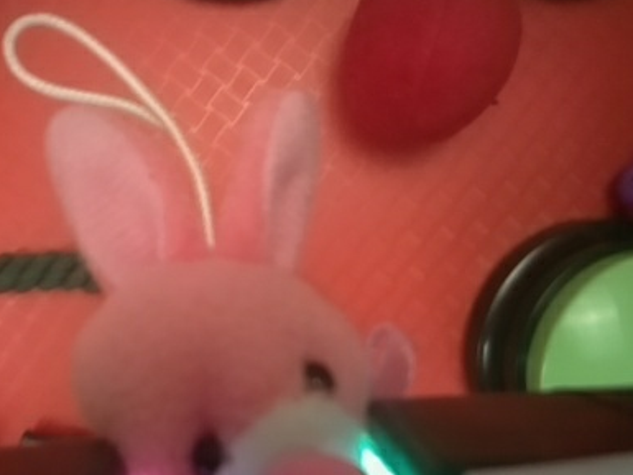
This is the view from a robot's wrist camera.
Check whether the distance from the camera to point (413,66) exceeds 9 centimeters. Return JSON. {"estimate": true}
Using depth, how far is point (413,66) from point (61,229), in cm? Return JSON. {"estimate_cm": 11}
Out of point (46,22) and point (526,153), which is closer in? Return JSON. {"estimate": "point (46,22)"}
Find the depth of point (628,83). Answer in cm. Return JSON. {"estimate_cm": 19}
